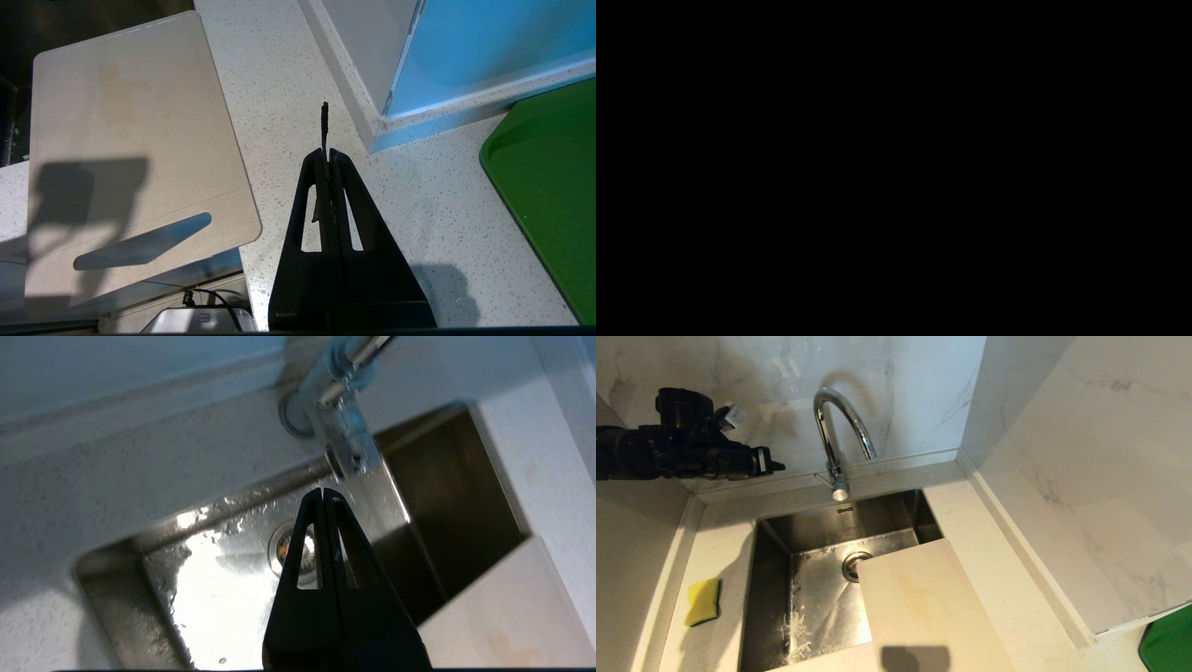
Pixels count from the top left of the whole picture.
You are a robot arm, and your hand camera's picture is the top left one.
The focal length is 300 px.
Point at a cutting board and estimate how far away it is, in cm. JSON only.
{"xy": [130, 154], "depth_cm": 38.3}
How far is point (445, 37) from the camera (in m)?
0.24
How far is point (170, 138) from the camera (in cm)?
38.9
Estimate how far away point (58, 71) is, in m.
0.45
